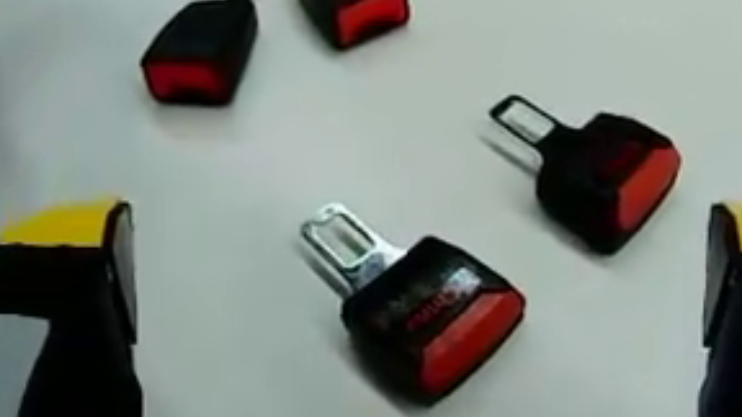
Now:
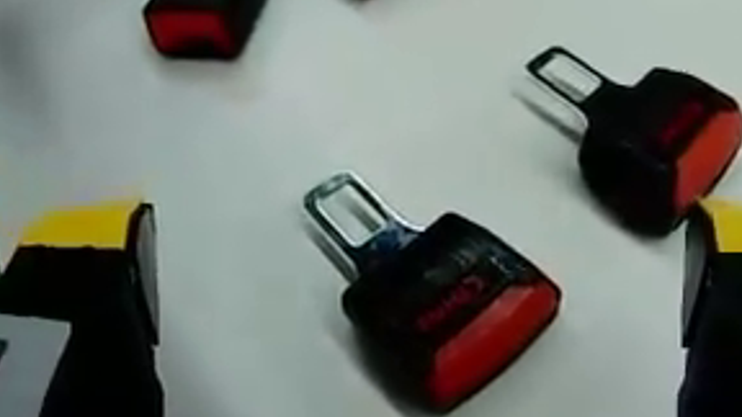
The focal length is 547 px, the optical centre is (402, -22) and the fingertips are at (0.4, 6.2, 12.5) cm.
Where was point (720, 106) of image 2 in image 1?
[656, 144]
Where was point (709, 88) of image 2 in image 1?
[647, 129]
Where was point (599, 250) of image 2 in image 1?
[556, 266]
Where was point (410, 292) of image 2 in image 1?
[398, 303]
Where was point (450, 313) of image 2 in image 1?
[434, 316]
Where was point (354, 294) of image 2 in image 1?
[349, 308]
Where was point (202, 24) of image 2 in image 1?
[194, 74]
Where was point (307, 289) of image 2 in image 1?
[306, 305]
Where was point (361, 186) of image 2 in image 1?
[350, 217]
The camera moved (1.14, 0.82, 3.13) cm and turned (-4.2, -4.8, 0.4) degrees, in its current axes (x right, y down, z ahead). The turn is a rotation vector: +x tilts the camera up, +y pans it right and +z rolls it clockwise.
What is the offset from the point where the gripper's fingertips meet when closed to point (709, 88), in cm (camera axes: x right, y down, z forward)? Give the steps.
In image 1: (647, 129)
Lens distortion: too large to triangulate
Estimated depth ≈ 17.0 cm
Right of the camera ≈ 11.0 cm
Down from the camera ≈ 3.9 cm
From the fingertips = (right, down, depth) − fingertips = (11.0, 3.9, 17.0) − (0.4, 6.2, 12.5) = (10.6, -2.3, 4.5) cm
Would the fingertips close on that exact spot? no
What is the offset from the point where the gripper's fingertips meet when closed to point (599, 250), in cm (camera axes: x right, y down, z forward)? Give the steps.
In image 1: (556, 266)
Lens distortion: too large to triangulate
Estimated depth ≈ 15.8 cm
Right of the camera ≈ 6.6 cm
Down from the camera ≈ 9.1 cm
From the fingertips = (right, down, depth) − fingertips = (6.6, 9.1, 15.8) − (0.4, 6.2, 12.5) = (6.2, 2.9, 3.3) cm
Would the fingertips close on that exact spot? no
